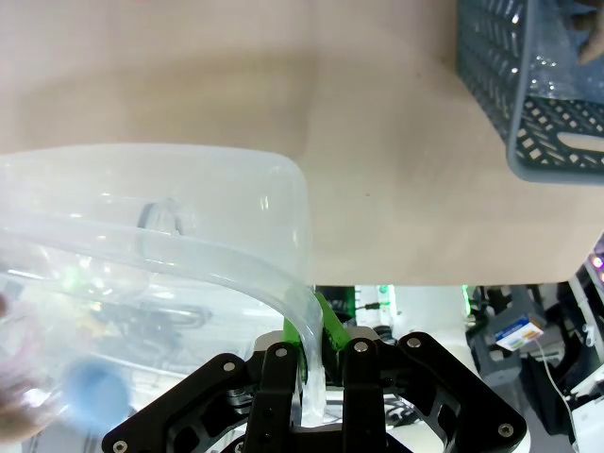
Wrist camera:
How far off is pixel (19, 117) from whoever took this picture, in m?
0.286
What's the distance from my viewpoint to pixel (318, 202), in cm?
34.8
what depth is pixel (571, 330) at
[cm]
182.2
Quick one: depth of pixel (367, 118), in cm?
28.3
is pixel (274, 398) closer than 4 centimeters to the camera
no
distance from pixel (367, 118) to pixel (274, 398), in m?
0.252
